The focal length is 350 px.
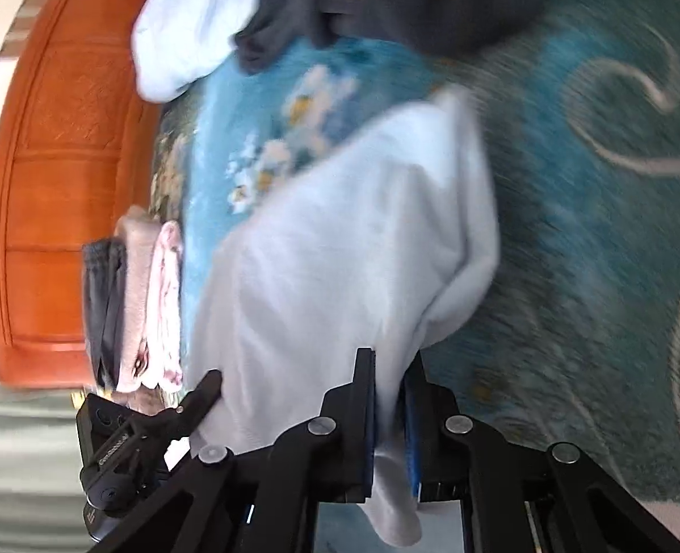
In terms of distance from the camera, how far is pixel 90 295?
49.1cm

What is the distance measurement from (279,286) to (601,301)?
0.429 ft

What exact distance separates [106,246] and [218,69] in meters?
0.350

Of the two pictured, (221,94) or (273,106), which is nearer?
(273,106)

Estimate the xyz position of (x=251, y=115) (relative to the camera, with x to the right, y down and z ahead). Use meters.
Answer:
(-0.098, -0.170, 0.336)

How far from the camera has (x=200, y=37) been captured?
38.8cm

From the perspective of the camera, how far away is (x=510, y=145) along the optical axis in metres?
0.118

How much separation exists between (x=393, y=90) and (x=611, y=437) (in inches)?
7.62

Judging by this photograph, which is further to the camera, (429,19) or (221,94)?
(221,94)

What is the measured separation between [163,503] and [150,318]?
596 millimetres

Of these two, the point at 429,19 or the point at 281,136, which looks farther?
the point at 281,136

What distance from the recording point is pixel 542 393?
0.359ft

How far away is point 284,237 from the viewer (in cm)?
16.5

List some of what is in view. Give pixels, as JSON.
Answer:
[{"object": "orange wooden headboard", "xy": [55, 162]}]

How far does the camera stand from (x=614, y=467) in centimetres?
8.2

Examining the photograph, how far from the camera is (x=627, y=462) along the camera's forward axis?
0.078m

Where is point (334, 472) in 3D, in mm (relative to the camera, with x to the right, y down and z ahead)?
(-2, 44, 69)

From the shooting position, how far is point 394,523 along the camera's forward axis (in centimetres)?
11.5
